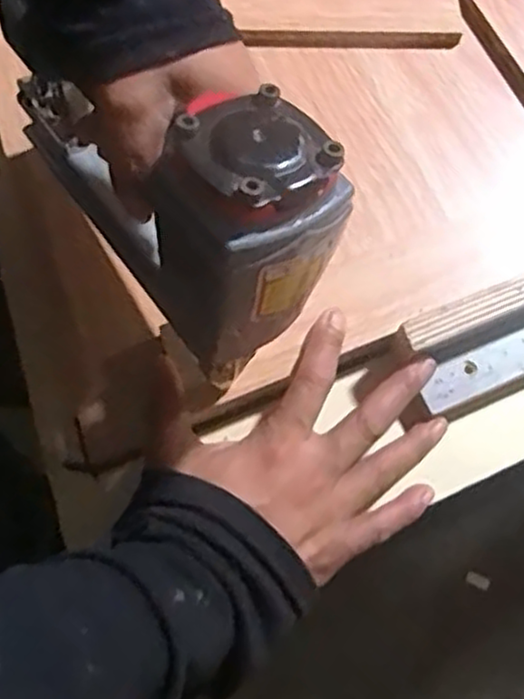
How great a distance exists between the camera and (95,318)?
1.389 ft

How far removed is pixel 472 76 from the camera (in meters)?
0.470

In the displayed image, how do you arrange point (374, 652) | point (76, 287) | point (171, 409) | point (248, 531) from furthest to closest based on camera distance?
point (374, 652) > point (76, 287) > point (171, 409) > point (248, 531)

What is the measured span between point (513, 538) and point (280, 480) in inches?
38.06

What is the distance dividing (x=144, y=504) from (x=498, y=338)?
0.204 m

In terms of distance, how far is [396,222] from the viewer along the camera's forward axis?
17.11 inches

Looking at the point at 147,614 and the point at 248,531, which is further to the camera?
the point at 248,531

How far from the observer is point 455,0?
0.480 m

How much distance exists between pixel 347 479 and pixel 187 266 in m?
0.159

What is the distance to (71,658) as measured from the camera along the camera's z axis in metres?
0.273

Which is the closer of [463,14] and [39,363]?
[39,363]

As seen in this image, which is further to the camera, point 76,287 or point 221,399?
point 76,287

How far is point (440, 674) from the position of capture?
3.632 feet

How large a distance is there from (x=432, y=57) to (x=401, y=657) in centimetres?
91.2

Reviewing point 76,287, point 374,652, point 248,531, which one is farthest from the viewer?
point 374,652

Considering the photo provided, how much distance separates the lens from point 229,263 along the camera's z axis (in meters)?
0.245

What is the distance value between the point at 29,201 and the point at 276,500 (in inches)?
9.48

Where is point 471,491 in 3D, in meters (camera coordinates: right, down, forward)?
(0.357, 0.234, 1.244)

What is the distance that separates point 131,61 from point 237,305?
9.8 cm

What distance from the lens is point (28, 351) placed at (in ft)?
1.397

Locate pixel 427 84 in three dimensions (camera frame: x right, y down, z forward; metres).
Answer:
(0.115, -0.184, 0.468)

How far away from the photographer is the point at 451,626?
1145 mm

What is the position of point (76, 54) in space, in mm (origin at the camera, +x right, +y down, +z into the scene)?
(-70, -112, 265)
